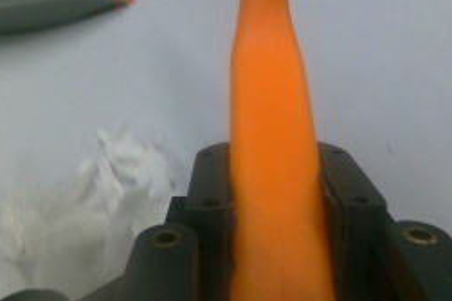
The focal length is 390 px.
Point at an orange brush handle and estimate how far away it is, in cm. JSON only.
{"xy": [276, 161], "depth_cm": 8.9}
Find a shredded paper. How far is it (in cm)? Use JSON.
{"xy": [96, 199], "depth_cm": 18.5}
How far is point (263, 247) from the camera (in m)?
0.080
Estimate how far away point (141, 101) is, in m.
0.219
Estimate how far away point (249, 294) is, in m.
0.076
